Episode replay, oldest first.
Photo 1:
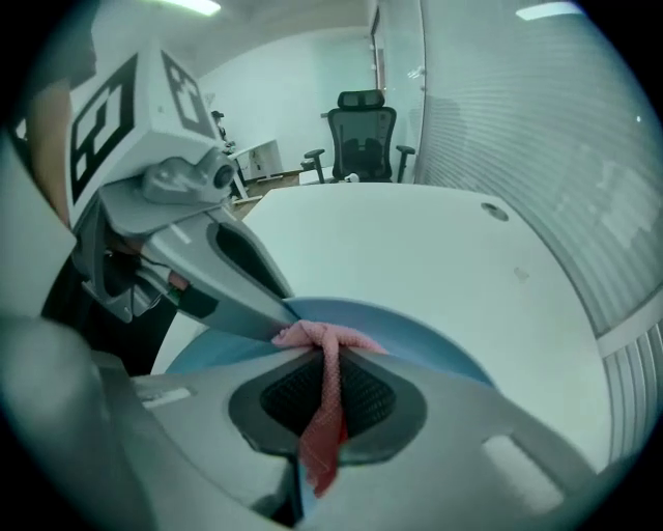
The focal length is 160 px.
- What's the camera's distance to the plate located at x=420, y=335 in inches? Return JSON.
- {"answer_in": 4.0}
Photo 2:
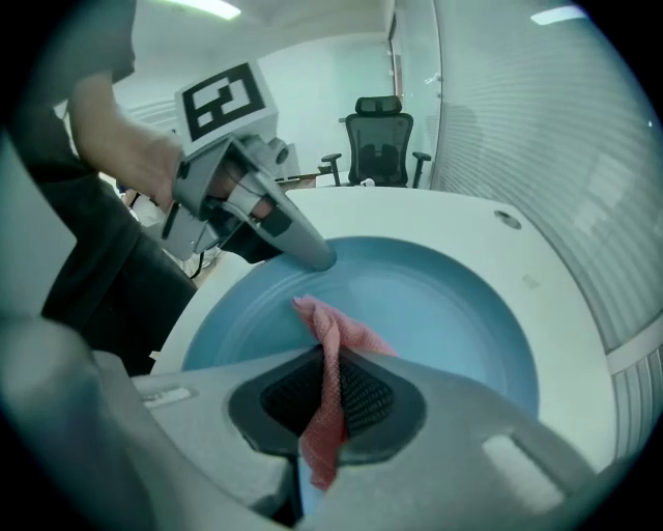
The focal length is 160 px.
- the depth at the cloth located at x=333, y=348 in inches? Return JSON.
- {"answer_in": 3.9}
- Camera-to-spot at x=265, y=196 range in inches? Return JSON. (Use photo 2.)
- {"answer_in": 4.0}
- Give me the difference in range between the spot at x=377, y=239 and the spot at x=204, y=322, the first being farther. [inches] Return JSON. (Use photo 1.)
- {"answer_in": 4.5}
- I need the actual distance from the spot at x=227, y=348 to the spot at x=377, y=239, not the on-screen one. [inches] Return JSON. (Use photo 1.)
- {"answer_in": 8.0}
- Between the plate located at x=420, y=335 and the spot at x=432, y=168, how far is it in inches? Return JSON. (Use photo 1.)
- {"answer_in": 37.8}
